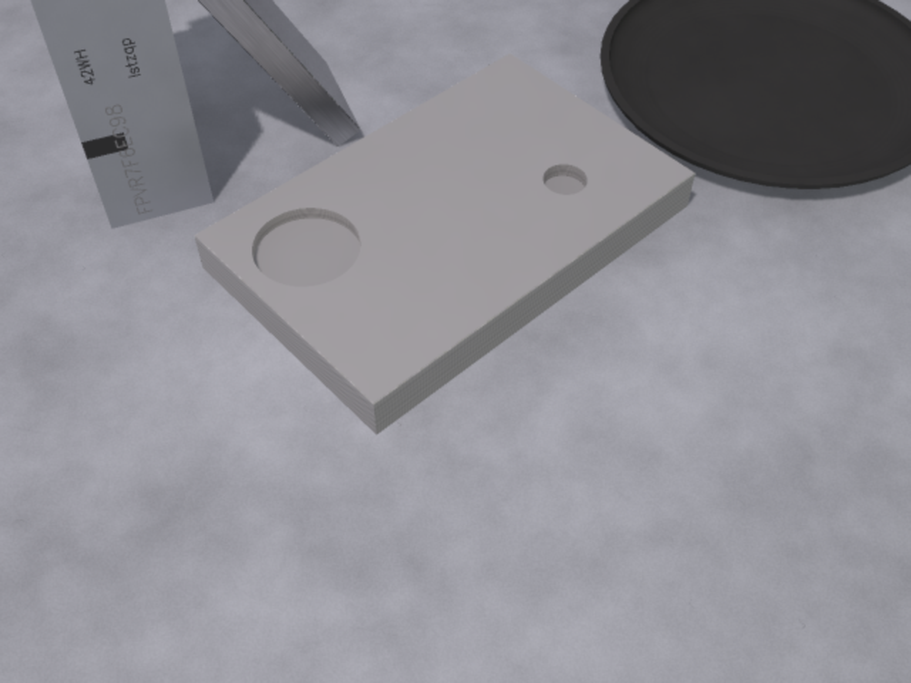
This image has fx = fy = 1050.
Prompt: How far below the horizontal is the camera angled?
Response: 52 degrees

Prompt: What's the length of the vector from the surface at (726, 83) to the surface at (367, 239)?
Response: 23 centimeters

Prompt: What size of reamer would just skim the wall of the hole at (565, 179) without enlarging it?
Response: 2 centimeters

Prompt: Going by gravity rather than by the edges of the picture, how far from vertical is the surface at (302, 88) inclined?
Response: 0 degrees

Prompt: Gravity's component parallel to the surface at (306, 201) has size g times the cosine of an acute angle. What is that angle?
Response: 88 degrees

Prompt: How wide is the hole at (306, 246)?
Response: 5 centimeters

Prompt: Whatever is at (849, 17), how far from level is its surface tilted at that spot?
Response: 20 degrees

